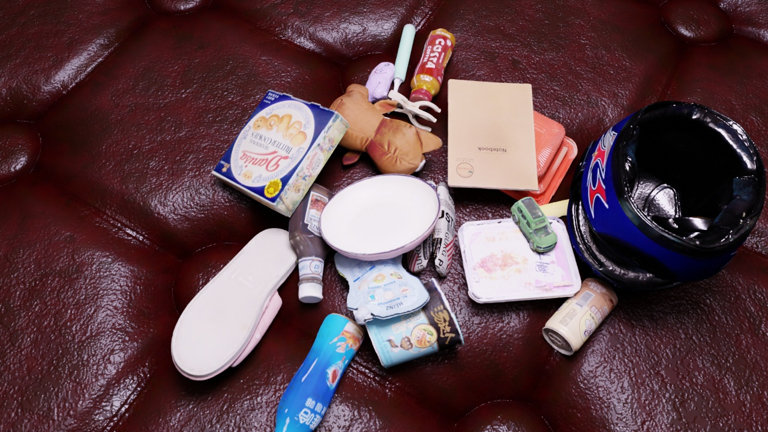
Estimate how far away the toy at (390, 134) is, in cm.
95.8
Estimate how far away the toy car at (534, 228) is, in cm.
85.2
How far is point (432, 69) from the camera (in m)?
1.034
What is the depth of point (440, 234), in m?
0.865
